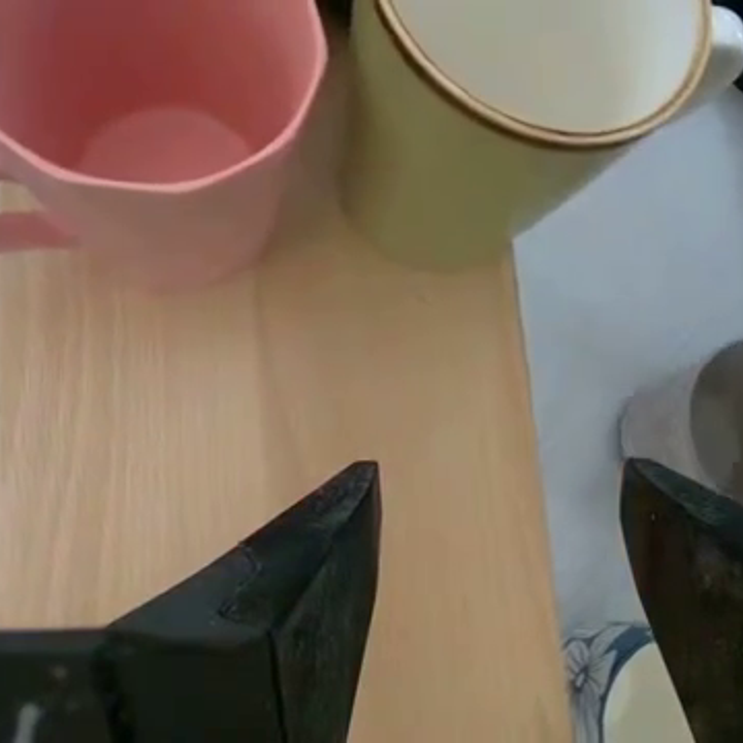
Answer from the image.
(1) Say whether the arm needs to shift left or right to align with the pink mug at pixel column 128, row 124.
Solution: left
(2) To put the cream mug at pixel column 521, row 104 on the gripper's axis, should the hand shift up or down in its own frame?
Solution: up
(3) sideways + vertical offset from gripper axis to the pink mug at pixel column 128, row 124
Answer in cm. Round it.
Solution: left 12cm, then up 6cm
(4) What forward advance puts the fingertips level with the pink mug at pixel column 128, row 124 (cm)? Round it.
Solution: approx. 15cm
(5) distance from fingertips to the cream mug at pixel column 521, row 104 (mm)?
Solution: approx. 101mm
